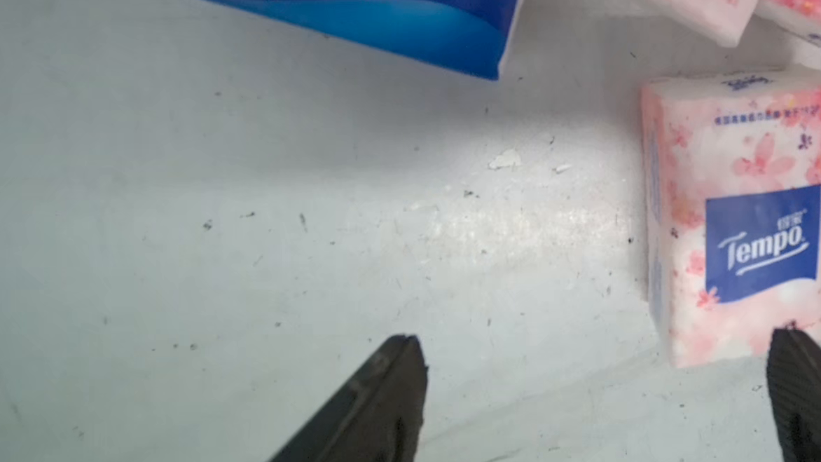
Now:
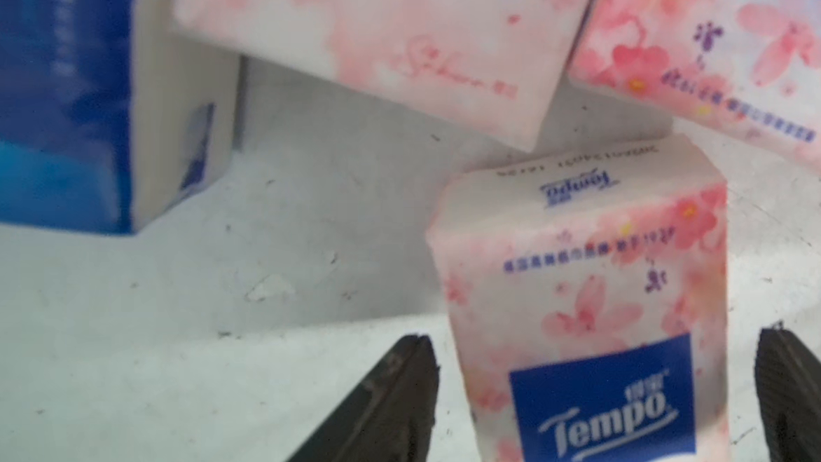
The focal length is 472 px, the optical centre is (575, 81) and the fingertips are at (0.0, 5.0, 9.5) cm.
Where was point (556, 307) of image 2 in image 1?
[742, 154]
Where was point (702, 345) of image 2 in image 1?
out of view
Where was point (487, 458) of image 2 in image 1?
[680, 267]
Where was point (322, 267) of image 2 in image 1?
[543, 146]
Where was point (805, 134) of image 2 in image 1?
out of view
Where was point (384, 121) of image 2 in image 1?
[601, 42]
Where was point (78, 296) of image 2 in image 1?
[379, 152]
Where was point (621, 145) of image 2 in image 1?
[761, 67]
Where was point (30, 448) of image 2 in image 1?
[320, 271]
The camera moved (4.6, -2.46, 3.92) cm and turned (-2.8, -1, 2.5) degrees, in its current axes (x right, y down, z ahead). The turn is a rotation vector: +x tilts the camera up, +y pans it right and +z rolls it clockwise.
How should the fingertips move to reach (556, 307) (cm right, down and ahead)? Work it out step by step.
Match in image 1: (742, 154)
Lens distortion: small
Corrected for the turn = (742, 154) rotated by (2.8, 1, -2.5) degrees = (753, 123)
Parallax in x = 753 - 556 = 197 px
Pixels from centre = 753 - 575 = 178 px
Depth = (focal length * move right - pixels from centre * move ahead) / parallax = (472 * 4.6 - 178 * 3.92) / 197 = (2171.2 - 697.76) / 197 = 1473.44 / 197 = 7.5 cm
Right of the camera: about -0.3 cm
Down from the camera: about 3.3 cm
Offset = (right, down, depth) - fingertips = (-0.3, 3.3, 7.5) - (0.0, 5.0, 9.5) = (-0.3, -1.7, -2.0) cm
Between the fingers? no
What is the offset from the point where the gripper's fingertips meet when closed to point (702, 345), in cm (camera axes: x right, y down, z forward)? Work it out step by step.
Match in image 1: out of view, so can't triangulate
Estimated depth: about 7.6 cm
Right of the camera: about 2.0 cm
Down from the camera: about 4.0 cm
Offset = (right, down, depth) - fingertips = (2.0, 4.0, 7.6) - (0.0, 5.0, 9.5) = (2.0, -1.0, -1.9) cm
Between the fingers? no
